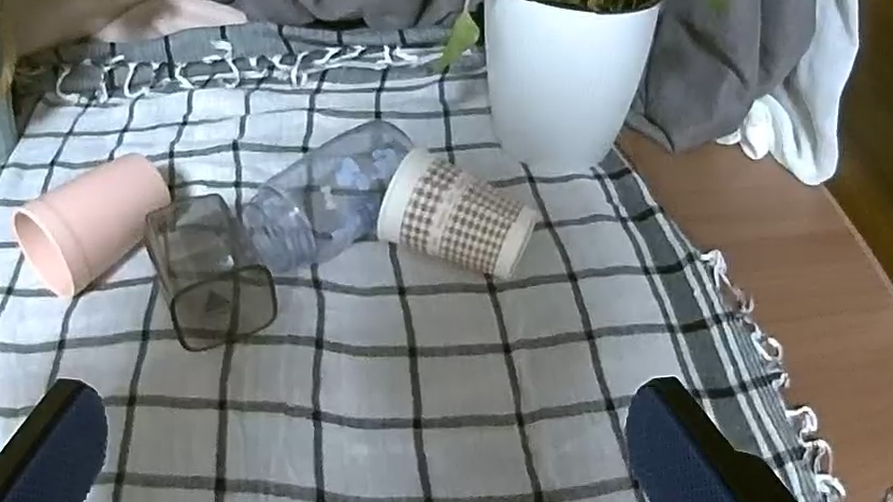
Input: If the white paper cup at (436, 209) started tipping sideways toward the pink cup at (72, 232), which side of the white paper cup at (436, 209), left or right as the camera sees it, would need a brace?
Output: Left.
Input: Compared with the left side of the image, does the right side show more or less of the pink cup at (72, 232)?
Output: Less.
